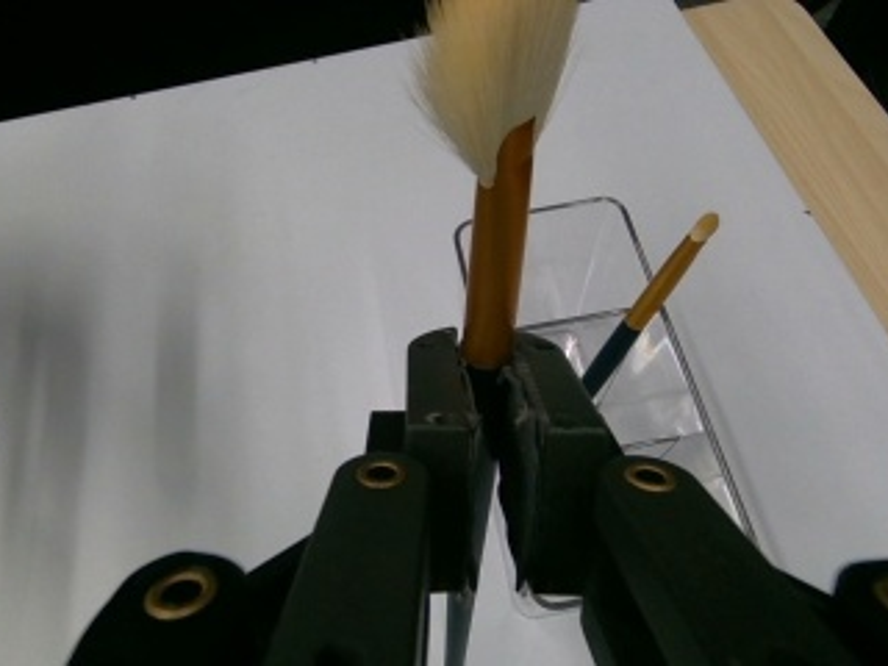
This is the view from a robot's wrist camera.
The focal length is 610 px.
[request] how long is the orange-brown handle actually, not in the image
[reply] 0.036 m
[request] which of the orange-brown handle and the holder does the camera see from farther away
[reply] the holder
